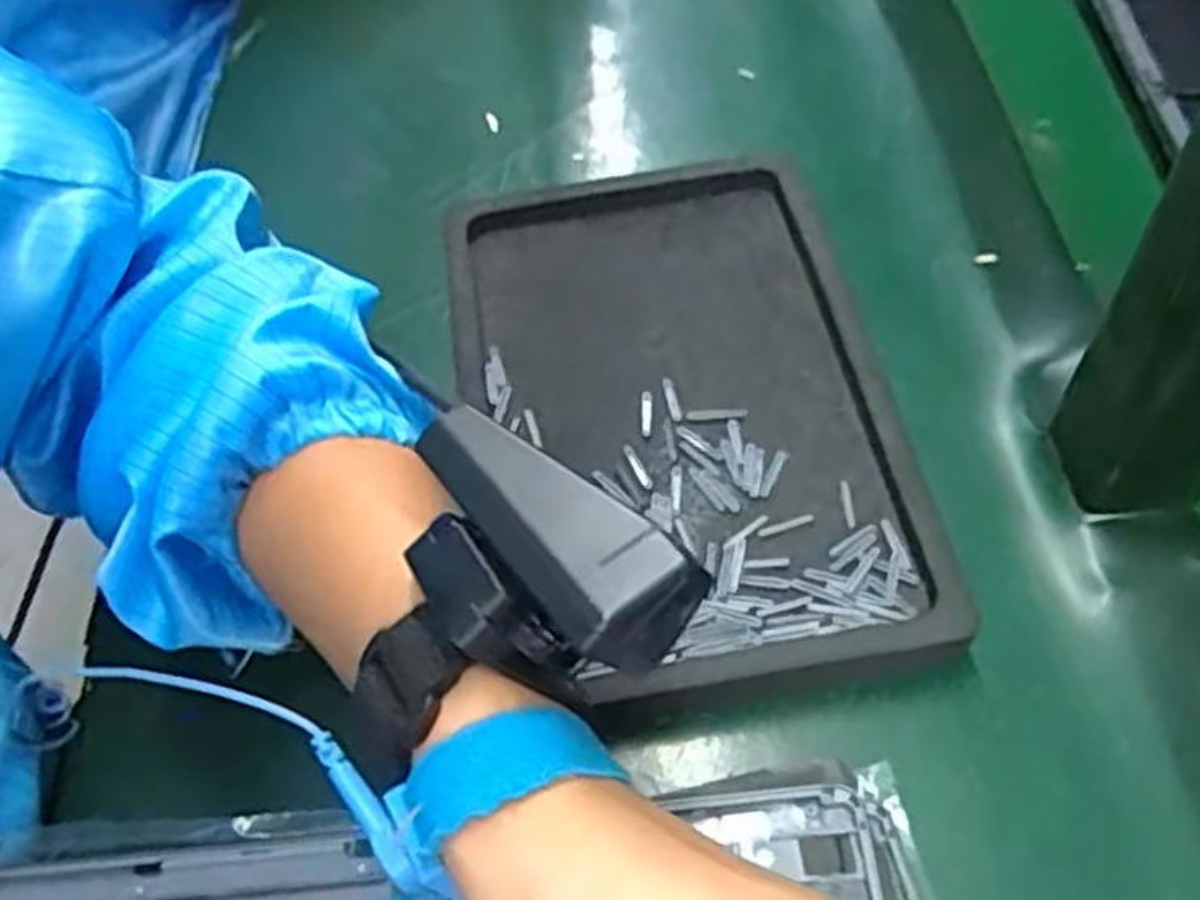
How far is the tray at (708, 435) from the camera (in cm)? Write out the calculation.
Endpoints: (586, 184), (795, 687)
True size ≈ 20.3 cm
Size in the image = √((795 - 586)² + (687 - 184)²) = 545 px
Focal length ≈ 1030 px
Depth = focal length · true size / size in the image = 1030 · 20.3 / 545 = 38.4 cm
